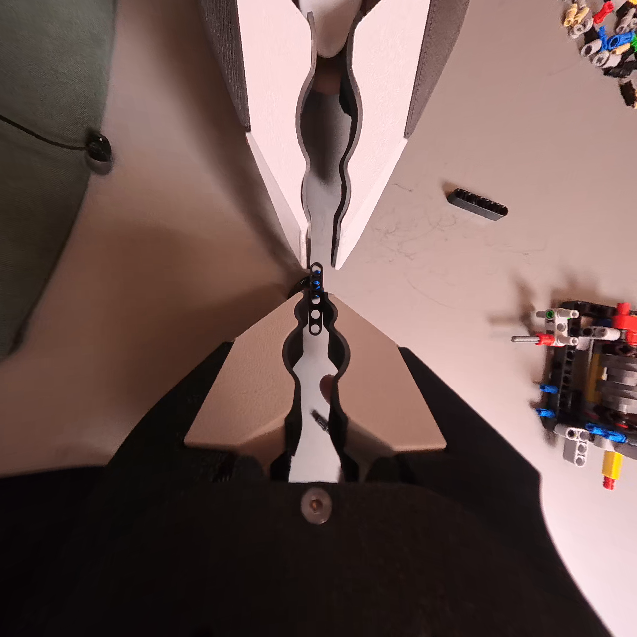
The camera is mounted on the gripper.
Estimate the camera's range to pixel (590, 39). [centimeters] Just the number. 19.4
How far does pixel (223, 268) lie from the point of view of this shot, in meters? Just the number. 0.173
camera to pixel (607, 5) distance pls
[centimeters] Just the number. 18.9
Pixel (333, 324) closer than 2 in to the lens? Nope
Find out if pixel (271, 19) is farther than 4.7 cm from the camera Yep
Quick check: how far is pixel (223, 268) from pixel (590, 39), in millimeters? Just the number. 311
